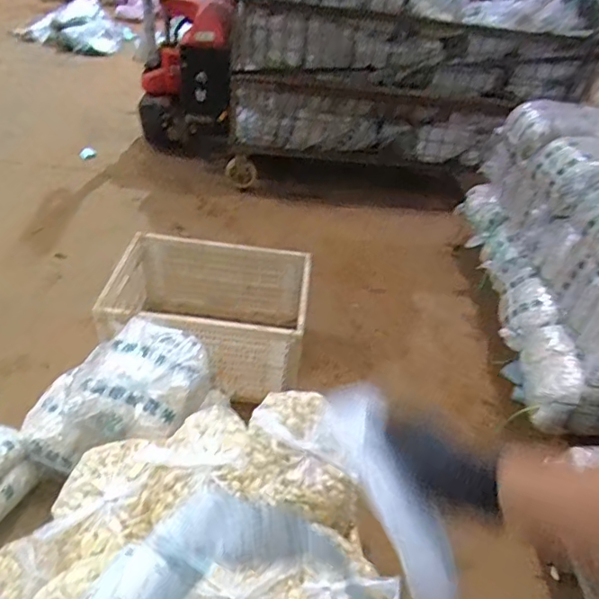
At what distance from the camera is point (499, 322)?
1707mm

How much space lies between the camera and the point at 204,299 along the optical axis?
1747 millimetres

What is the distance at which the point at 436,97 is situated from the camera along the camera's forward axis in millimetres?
2300

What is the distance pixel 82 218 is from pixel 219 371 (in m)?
1.176

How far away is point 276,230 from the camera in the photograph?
216.1 cm

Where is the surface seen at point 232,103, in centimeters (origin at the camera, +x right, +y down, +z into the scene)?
(-30.7, -89.5, 232.8)

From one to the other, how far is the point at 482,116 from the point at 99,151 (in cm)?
184.5

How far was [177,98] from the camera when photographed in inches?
101.58

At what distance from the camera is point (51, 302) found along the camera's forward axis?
185.0cm

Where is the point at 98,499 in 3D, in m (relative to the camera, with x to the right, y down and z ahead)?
(-0.333, 0.331, 0.842)

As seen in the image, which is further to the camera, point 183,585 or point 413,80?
point 413,80

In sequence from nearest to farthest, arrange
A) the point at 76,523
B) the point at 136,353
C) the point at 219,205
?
the point at 76,523 < the point at 136,353 < the point at 219,205

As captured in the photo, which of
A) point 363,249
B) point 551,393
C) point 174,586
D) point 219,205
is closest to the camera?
point 174,586

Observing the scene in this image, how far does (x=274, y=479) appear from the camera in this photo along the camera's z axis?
2.552 ft

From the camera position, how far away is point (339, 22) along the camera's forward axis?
195.3 cm

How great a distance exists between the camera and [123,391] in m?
1.013

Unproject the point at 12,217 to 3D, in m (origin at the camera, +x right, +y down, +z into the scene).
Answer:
(-1.233, -0.353, 2.183)

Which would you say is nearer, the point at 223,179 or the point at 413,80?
the point at 413,80

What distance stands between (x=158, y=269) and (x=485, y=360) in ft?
3.713

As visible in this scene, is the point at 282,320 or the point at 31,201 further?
the point at 31,201

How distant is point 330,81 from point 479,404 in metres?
1.468

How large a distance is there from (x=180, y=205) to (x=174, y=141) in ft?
1.697

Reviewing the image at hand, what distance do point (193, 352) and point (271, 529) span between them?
26.79 inches
